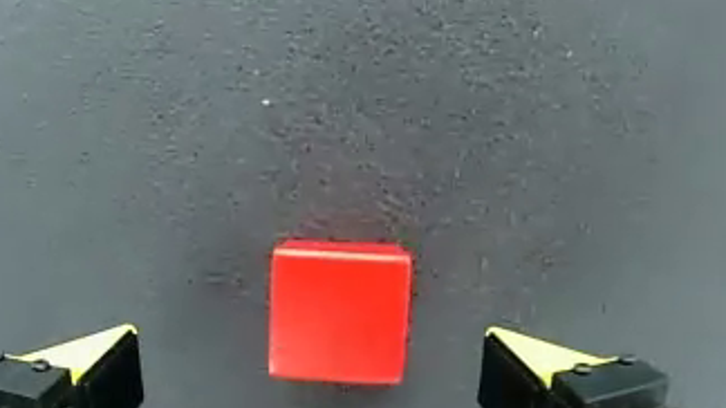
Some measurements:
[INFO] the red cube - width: 3.2 cm.
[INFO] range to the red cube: 10.3 cm.
